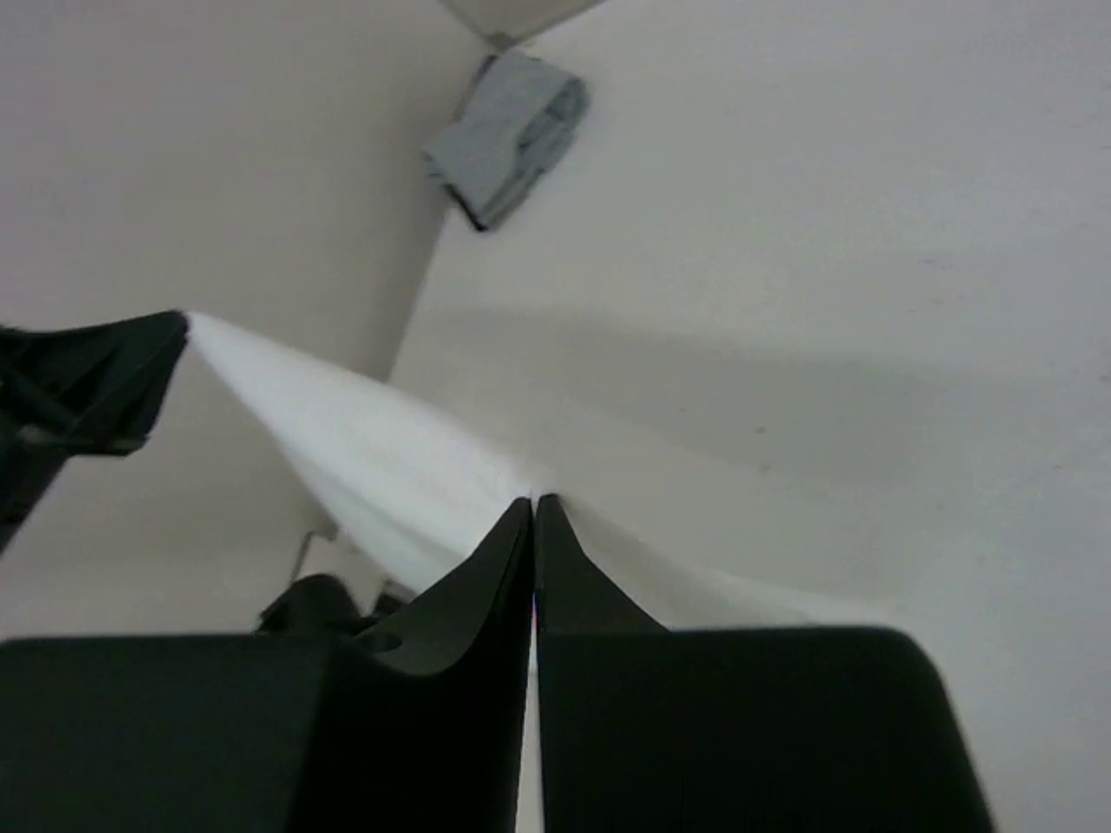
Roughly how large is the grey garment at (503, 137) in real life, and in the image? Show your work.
Actual size ≈ 17.3 cm
Endpoints: (457, 196), (558, 68)
Size in the image = √((558 - 457)² + (196 - 68)²) = 163 px
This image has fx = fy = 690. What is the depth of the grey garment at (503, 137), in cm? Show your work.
Distance = focal length · actual size / size in the image = 690 · 17.3 / 163 = 73.2 cm
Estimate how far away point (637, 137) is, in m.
0.648
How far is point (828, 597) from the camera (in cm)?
39.3
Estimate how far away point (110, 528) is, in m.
0.723
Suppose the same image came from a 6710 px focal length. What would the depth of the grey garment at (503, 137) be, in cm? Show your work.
Distance = focal length · actual size / size in the image = 6710 · 17.3 / 163 = 712.2 cm
